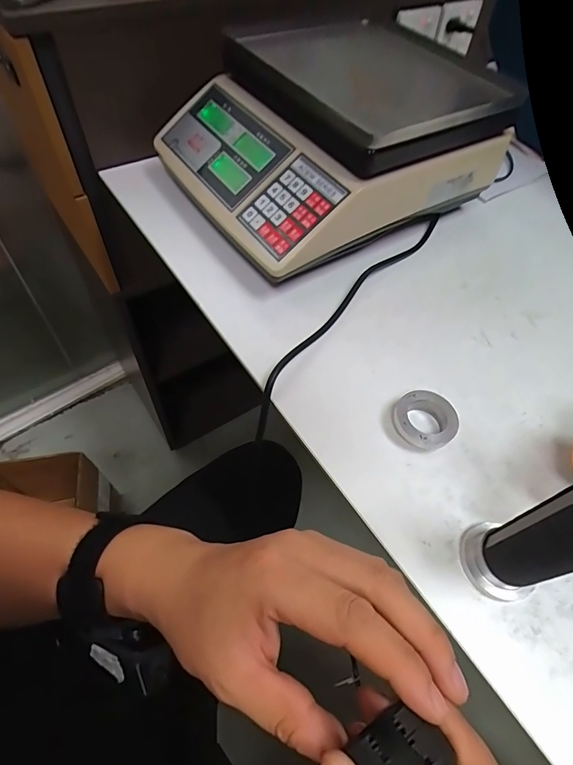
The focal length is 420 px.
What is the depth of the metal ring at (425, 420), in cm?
34.2
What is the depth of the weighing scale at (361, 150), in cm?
48.2
